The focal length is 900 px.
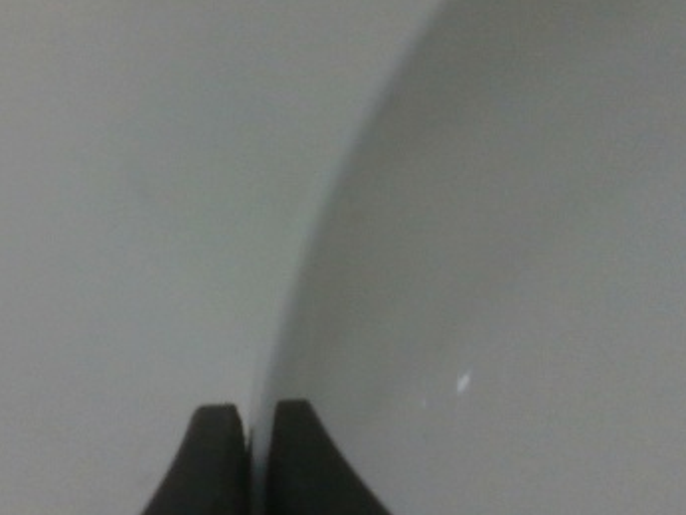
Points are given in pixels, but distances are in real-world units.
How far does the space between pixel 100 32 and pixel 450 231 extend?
9.7 cm

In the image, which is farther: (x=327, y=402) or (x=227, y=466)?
(x=327, y=402)

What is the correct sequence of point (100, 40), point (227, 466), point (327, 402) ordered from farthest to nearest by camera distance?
point (100, 40), point (327, 402), point (227, 466)

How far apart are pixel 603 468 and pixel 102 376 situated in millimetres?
104

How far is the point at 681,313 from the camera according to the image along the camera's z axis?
15.3cm

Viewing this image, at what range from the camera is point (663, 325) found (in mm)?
153

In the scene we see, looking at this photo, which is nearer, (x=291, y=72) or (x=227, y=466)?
(x=227, y=466)

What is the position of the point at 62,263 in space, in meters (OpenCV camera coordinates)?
(-0.061, 0.001, 0.192)

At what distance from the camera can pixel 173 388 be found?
0.199 m

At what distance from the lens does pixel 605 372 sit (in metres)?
0.152

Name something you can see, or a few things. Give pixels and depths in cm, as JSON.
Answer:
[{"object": "white bowl", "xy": [593, 243], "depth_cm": 14.9}]

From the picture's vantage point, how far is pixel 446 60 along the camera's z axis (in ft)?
0.483

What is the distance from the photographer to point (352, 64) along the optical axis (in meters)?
0.212

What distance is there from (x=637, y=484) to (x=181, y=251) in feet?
0.334

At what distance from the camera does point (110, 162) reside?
0.639 ft

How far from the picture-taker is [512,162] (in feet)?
0.476

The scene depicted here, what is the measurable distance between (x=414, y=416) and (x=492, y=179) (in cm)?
3.9

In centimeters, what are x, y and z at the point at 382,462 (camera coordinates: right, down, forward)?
(0.6, 3.3, 14.6)
